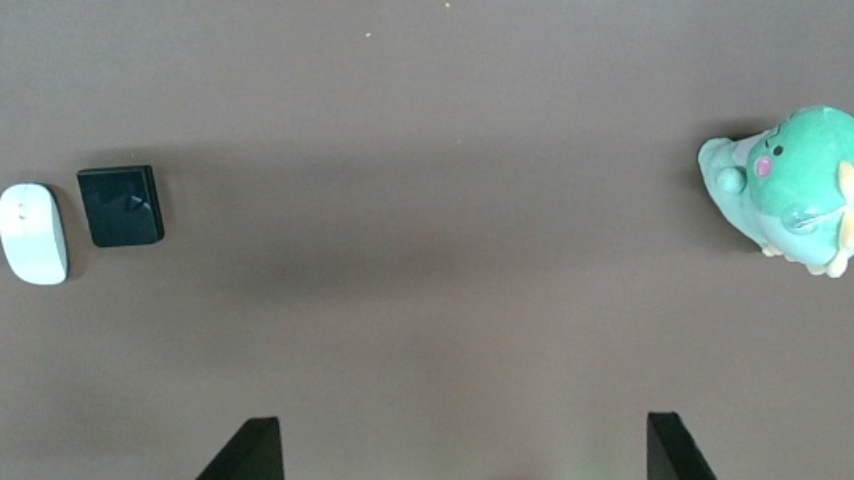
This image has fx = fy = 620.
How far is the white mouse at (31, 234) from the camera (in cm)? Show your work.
True size ≈ 11.0 cm
Endpoints: (21, 183), (41, 284)
Size in the image = √((41 - 21)² + (284 - 183)²) = 103 px
Depth = focal length · true size / size in the image = 620 · 11.0 / 103 = 66.2 cm
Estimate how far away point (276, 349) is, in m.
0.697
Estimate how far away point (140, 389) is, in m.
0.715
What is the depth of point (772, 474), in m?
0.717
